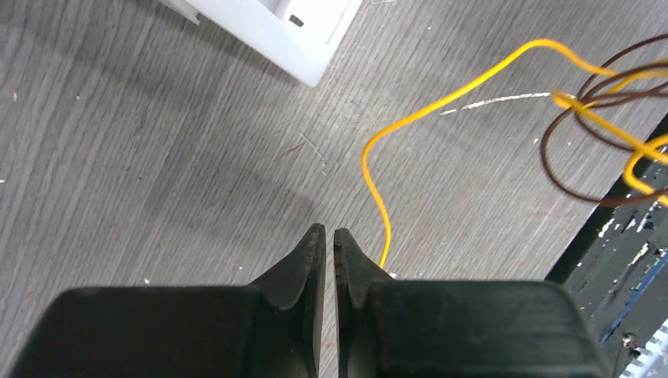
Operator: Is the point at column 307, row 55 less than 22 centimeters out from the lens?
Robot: Yes.
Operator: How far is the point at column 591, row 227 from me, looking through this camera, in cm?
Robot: About 21.8 centimeters from the camera.
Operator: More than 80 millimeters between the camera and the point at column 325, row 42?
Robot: Yes.
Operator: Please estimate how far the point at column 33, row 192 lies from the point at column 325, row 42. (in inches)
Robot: About 5.5 inches, straight-line.
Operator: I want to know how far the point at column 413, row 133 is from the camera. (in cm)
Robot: Roughly 17.2 centimeters.
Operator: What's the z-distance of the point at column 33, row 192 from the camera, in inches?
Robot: I'd estimate 5.7 inches.
